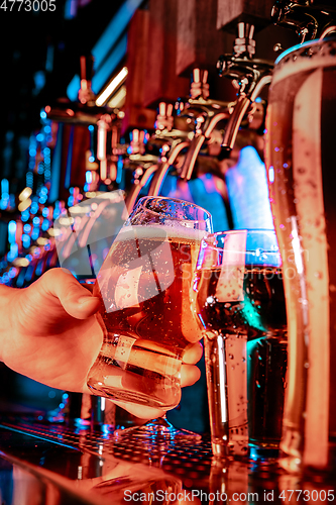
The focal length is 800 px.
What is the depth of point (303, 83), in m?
0.45
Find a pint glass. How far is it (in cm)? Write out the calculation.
Location: (242, 339)
Edges: (238, 230), (252, 457)
Size in pixels = √((252 - 238)² + (457 - 230)²) = 227 px
Actual size ≈ 14.6 cm
Distance = focal length × actual size / size in pixels = 800 × 14.6 / 227 = 51.5 cm
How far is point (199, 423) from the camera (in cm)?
82.6
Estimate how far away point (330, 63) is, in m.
0.44
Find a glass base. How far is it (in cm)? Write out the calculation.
Location: (157, 432)
Edges: (115, 431), (201, 436)
Size in pixels = √((201 - 115)² + (436 - 431)²) = 86 px
Actual size ≈ 7.1 cm
Distance = focal length × actual size / size in pixels = 800 × 7.1 / 86 = 66.0 cm
